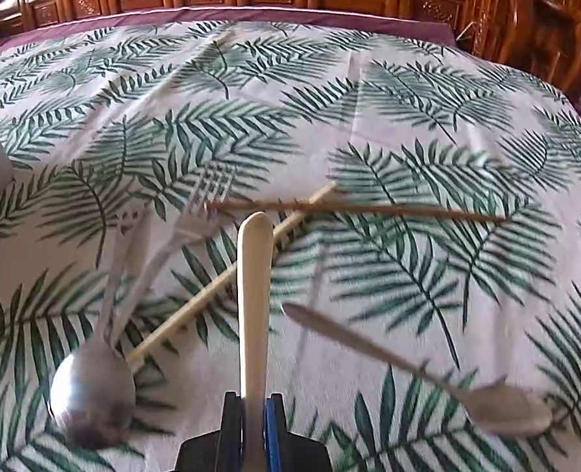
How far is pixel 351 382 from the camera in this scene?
0.171 meters

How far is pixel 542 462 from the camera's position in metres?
0.140

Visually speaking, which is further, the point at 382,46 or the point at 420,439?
the point at 382,46

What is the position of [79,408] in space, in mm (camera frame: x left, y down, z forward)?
(93, 74, 147)

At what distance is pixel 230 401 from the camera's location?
110 mm

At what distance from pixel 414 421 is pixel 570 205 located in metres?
0.245

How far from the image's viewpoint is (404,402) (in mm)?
164

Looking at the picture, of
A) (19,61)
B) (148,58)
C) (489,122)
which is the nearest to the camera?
(489,122)

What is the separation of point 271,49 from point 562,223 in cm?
37.2

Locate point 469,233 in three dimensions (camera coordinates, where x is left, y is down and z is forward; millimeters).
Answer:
(-117, -6, 244)

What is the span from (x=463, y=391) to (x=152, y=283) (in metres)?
0.171

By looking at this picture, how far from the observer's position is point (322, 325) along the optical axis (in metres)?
0.192

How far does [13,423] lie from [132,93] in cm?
34.0

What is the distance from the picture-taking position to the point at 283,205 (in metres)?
0.242

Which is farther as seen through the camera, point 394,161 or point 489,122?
point 489,122

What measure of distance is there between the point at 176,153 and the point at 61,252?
0.379ft

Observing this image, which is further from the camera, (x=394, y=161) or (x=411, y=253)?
(x=394, y=161)

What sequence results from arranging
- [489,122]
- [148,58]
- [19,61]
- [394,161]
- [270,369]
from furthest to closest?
[19,61] → [148,58] → [489,122] → [394,161] → [270,369]

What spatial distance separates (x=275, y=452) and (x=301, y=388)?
8.4cm

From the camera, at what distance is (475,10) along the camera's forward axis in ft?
2.705

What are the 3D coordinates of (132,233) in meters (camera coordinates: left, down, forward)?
(0.097, -0.004, 0.234)

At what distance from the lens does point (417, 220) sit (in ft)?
0.811

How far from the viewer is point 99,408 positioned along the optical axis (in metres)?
0.149
